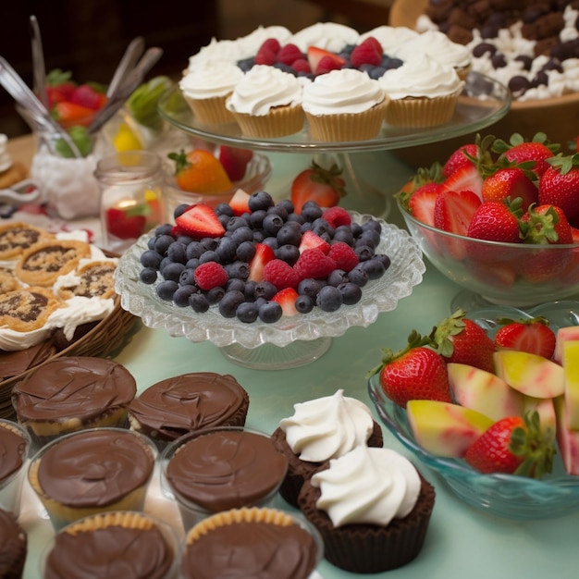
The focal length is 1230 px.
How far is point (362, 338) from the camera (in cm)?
89.4
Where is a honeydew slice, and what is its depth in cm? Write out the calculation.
Location: (445, 426)
Opposite edges: (408, 419), (482, 433)
Size in pixels = sqrt((482 - 408)**2 + (433 - 419)**2) = 75 px
True size ~ 4.3 cm
Distance from the camera = focal length * true size / size in pixels = 1230 * 4.3 / 75 = 70.5 cm
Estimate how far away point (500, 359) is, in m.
0.746
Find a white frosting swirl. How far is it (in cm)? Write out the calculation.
Location: (367, 486)
Opposite edges: (321, 492), (420, 481)
Size in pixels = sqrt((420 - 321)**2 + (492 - 481)**2) = 100 px
True size ~ 5.5 cm
Distance from the camera = focal length * true size / size in pixels = 1230 * 5.5 / 100 = 67.7 cm
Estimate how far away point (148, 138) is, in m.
1.184
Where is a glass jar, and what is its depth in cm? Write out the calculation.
Location: (129, 197)
Opposite edges: (121, 252), (136, 151)
Size in pixels = sqrt((136 - 121)**2 + (252 - 151)**2) = 102 px
True size ~ 8.6 cm
Distance from the camera = focal length * true size / size in pixels = 1230 * 8.6 / 102 = 103.7 cm
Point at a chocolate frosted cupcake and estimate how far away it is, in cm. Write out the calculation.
Location: (369, 510)
Opposite edges: (305, 482), (425, 535)
Size in pixels = sqrt((425 - 305)**2 + (535 - 482)**2) = 131 px
True size ~ 7.2 cm
Distance from the camera = focal length * true size / size in pixels = 1230 * 7.2 / 131 = 67.6 cm
